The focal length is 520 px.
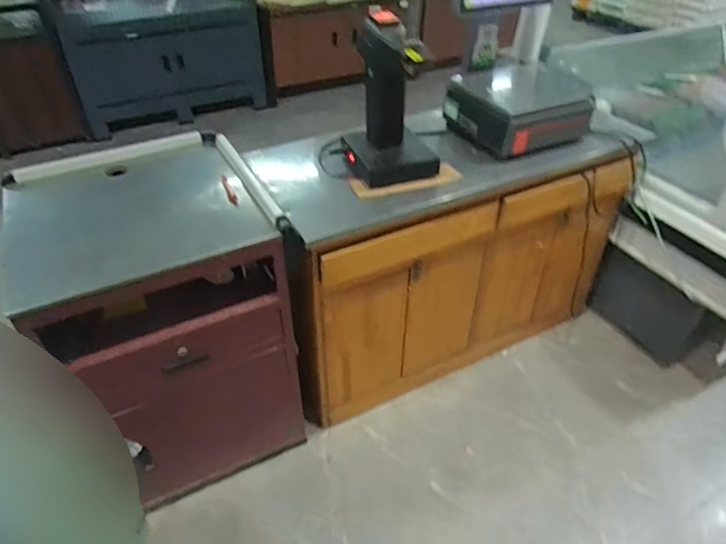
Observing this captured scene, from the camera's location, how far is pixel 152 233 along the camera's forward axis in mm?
1543

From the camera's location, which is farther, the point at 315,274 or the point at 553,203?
the point at 553,203

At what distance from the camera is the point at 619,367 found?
197.8cm

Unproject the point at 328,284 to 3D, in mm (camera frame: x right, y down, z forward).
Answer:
(-93, 34, 1409)

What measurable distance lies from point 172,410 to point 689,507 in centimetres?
154.6

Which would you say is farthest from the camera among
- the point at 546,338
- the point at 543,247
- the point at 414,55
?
the point at 546,338

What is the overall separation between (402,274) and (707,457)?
1187 millimetres

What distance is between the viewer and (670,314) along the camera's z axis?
6.301 feet

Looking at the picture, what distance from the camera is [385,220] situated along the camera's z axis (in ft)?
4.534

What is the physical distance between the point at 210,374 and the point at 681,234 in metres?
1.558

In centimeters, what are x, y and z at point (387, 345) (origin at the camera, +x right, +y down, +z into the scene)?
(8.0, 23.7, 169.6)

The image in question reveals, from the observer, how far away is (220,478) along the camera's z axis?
5.415ft

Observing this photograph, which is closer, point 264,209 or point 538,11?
point 264,209

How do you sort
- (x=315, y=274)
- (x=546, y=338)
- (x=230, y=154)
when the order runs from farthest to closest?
(x=546, y=338), (x=230, y=154), (x=315, y=274)

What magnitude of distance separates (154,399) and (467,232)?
3.203ft

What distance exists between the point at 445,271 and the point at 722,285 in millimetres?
874

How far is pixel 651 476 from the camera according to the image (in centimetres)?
167.3

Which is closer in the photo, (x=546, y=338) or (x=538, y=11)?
(x=538, y=11)

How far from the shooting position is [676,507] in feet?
5.218

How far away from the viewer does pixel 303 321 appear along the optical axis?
4.763ft

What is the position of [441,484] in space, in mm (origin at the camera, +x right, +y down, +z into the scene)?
(240, 651, 1604)

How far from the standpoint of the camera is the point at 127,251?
154.2cm

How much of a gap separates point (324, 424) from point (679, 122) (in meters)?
1.568
